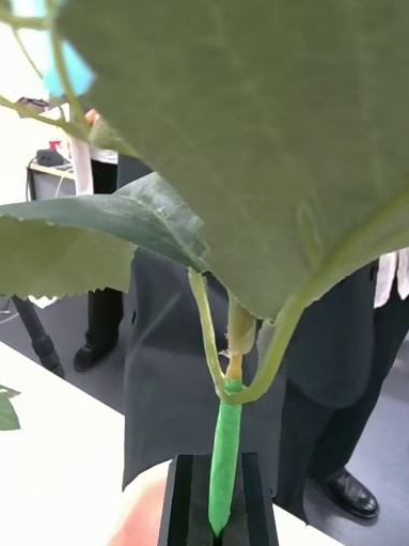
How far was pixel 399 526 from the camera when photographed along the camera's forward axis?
119.1 centimetres

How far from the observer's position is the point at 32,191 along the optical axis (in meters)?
2.480

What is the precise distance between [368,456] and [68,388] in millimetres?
1164

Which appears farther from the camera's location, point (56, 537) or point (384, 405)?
point (384, 405)

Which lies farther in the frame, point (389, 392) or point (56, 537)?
point (389, 392)

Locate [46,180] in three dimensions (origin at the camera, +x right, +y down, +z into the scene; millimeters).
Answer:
(-936, -553, 2473)

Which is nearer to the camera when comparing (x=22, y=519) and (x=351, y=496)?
(x=22, y=519)

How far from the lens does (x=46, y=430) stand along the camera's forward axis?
1.825ft

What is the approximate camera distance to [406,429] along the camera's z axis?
1523mm

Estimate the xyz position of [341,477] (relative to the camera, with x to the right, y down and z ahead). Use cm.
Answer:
(40.4, 60.3, 125.1)

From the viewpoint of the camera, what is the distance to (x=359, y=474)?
134.0 centimetres

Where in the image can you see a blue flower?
(226, 449)

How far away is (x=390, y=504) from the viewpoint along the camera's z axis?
1250 mm

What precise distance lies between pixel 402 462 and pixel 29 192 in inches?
89.16

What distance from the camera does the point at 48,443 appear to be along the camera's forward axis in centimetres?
53.4

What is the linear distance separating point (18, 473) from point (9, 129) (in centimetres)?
211.5

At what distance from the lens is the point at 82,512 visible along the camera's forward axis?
0.451 m

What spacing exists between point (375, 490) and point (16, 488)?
3.846 ft
